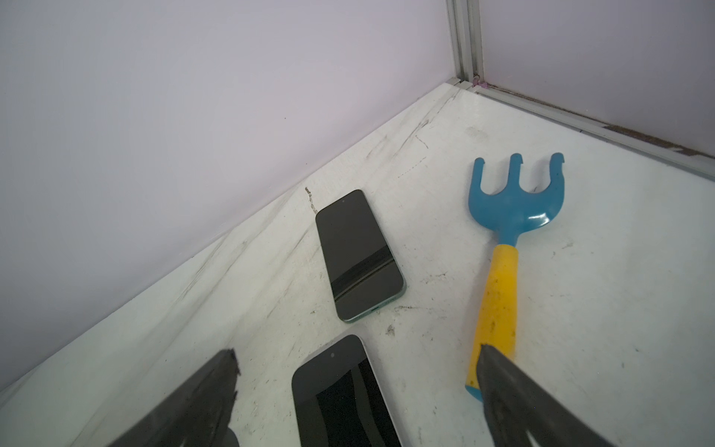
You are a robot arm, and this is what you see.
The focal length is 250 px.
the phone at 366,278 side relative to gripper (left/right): right
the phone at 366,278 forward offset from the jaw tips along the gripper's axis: 0.135 meters
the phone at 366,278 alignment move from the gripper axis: right by 0.011 meters, down by 0.072 meters
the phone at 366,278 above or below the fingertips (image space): above
